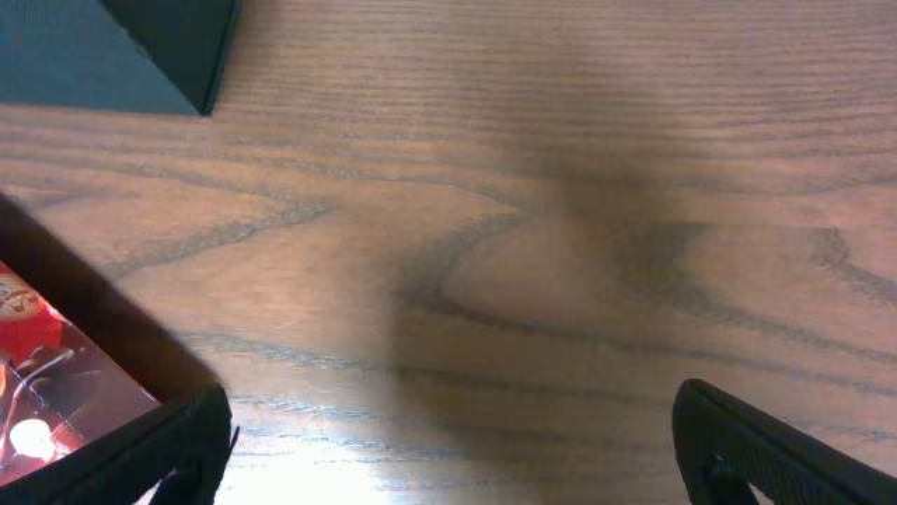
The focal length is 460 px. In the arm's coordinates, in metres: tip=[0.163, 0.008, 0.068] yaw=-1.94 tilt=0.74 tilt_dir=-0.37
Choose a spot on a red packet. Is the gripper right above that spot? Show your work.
Red packet: at (70, 397)
Where the gripper would land: (444, 409)
Error right in the picture ≈ -0.114 m
Error up in the picture ≈ 0.002 m
Picture right, in the arm's axes = (cos(yaw), sin(yaw)) = (cos(-1.94), sin(-1.94)) = (-0.361, -0.933)
Picture up, in the arm's axes = (-sin(yaw), cos(yaw)) = (0.933, -0.361)
Move = error right × picture right + error up × picture up = -0.114 × (-0.361, -0.933) + 0.002 × (0.933, -0.361) = (0.043, 0.106) m
Goal = tip + move = (0.163, 0.008) + (0.043, 0.106) = (0.206, 0.114) m
Distance to move = √(0.043² + 0.106²) = 0.114 m
Lined up (within 0.02 m)? 0.114 ≥ 0.02, so no
